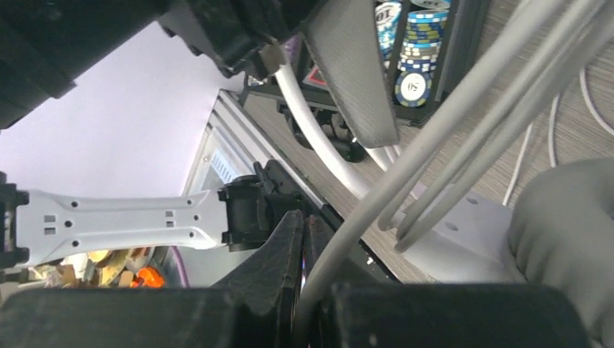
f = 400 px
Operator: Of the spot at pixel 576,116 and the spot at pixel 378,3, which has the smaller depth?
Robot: For the spot at pixel 576,116 versus the spot at pixel 378,3, closer to the camera is the spot at pixel 576,116.
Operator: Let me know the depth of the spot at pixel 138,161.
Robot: Looking through the camera, the spot at pixel 138,161 is about 73.6 centimeters away.
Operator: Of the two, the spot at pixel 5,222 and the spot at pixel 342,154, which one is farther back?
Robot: Of the spot at pixel 5,222 and the spot at pixel 342,154, the one sitting further away is the spot at pixel 342,154.
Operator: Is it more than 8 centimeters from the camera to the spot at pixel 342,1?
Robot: yep
